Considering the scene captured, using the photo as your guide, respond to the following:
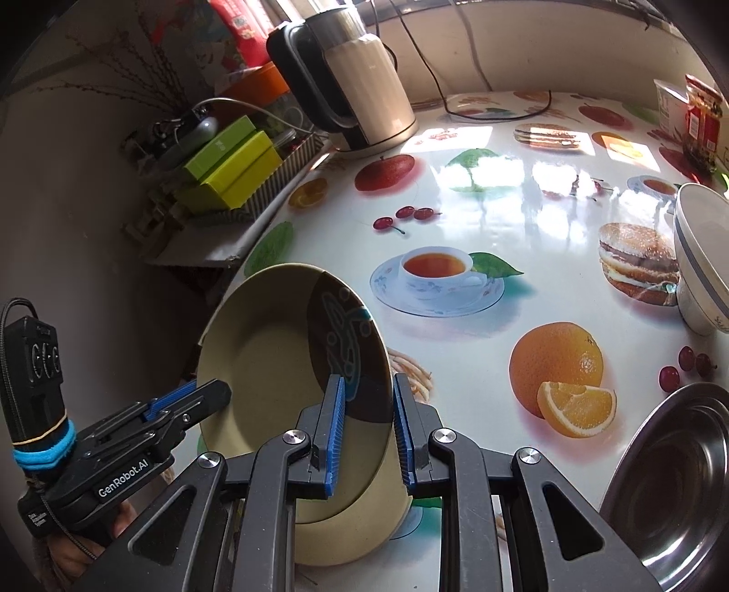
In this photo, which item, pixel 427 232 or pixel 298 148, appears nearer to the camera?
pixel 427 232

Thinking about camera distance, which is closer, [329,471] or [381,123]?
[329,471]

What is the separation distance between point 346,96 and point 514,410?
1.283ft

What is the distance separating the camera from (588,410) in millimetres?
117

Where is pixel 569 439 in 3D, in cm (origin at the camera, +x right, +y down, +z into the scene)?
(11.7, 7.4, 11.5)

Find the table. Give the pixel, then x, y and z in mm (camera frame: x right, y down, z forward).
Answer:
(459,468), at (25, 41, 61)

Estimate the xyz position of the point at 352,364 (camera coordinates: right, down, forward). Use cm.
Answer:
(-0.5, 2.5, 12.5)

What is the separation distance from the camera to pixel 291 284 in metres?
0.152

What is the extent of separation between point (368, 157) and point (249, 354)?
1.096ft

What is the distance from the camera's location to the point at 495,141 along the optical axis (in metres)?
0.277

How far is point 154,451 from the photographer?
0.292 feet

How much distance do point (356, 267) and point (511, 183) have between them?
178mm

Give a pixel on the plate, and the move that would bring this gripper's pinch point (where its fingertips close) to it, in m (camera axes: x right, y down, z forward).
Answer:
[273,364], offset (-0.053, -0.005, 0.025)

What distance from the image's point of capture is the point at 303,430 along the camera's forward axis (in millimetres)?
82

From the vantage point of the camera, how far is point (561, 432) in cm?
12.0

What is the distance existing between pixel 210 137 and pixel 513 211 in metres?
0.512

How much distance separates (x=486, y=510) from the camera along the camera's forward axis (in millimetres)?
46

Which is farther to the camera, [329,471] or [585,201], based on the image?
[585,201]

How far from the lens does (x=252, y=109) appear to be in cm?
42.0

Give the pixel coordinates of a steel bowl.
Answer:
(675, 482)
